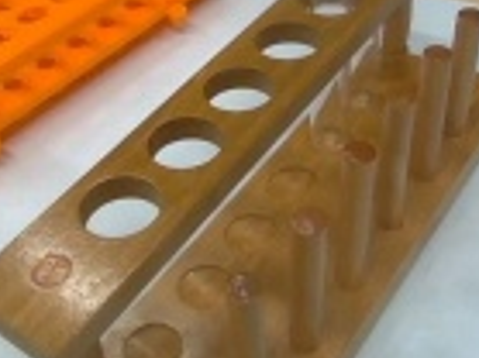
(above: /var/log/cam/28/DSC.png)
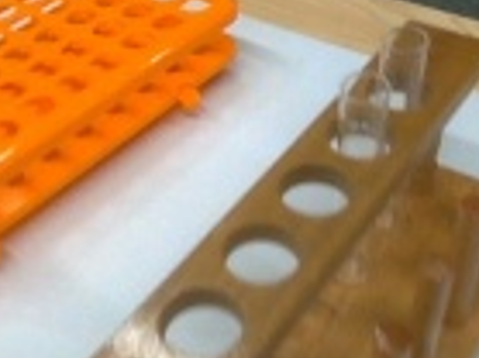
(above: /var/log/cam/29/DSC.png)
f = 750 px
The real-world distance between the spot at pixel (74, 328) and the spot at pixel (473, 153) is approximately 20.4 cm.
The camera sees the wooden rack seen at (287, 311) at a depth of 20.7 cm.
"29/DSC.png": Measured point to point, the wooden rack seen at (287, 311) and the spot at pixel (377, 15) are 34.2 cm apart.
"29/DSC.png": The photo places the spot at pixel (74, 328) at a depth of 30.8 cm.
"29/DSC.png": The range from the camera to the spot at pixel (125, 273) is 32.8 cm.
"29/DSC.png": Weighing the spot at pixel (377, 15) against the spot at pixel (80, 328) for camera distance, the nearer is the spot at pixel (80, 328).
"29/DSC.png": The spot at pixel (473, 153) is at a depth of 37.7 cm.
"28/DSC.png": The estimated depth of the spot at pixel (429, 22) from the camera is 40.9 cm.
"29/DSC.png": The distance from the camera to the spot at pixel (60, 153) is 35.4 cm.
